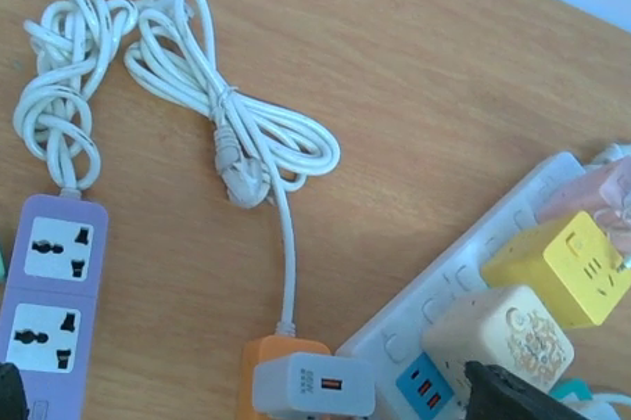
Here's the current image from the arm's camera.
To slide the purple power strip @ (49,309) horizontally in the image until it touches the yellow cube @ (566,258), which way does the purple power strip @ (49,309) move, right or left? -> right
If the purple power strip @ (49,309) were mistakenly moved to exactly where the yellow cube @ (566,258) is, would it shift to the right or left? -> right
